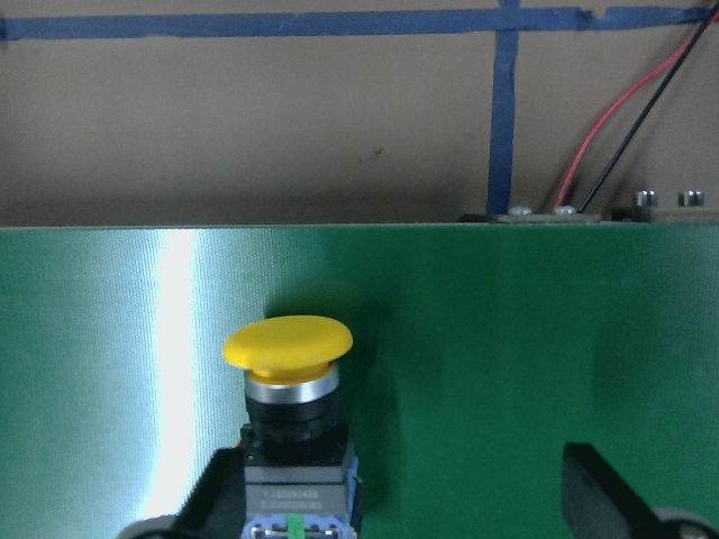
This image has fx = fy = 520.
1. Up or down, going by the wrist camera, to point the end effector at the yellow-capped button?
up
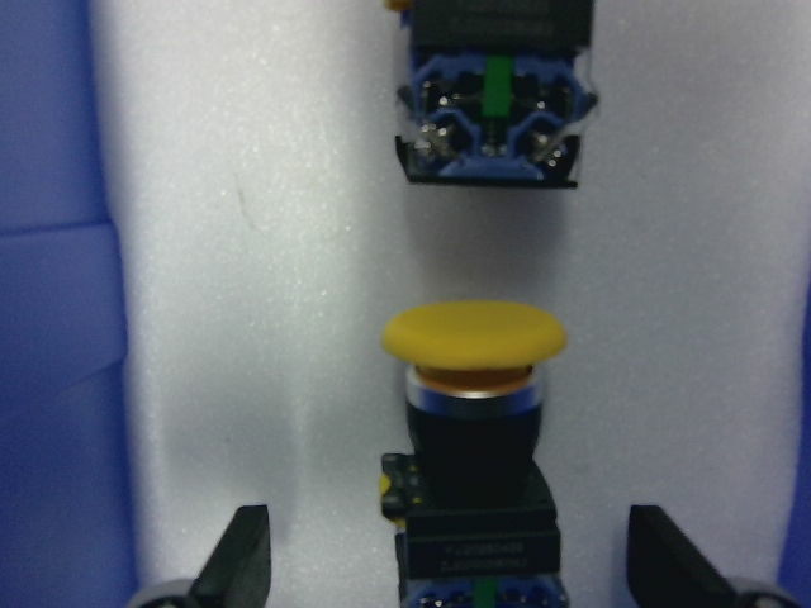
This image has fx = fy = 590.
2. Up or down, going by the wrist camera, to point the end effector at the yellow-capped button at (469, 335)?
up
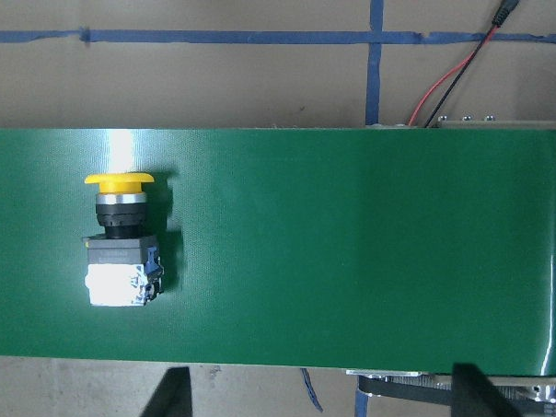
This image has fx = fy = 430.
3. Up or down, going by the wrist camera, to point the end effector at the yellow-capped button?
up
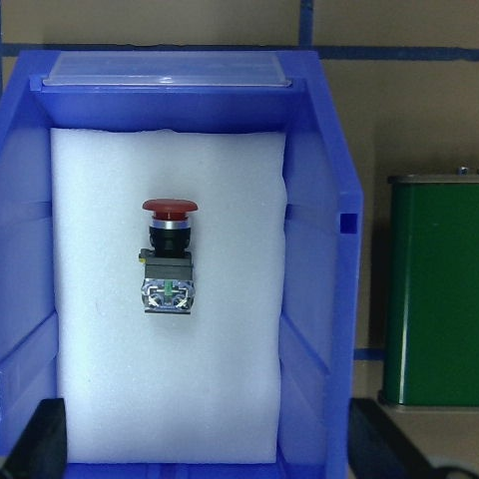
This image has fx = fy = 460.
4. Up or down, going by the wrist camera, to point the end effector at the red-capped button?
up
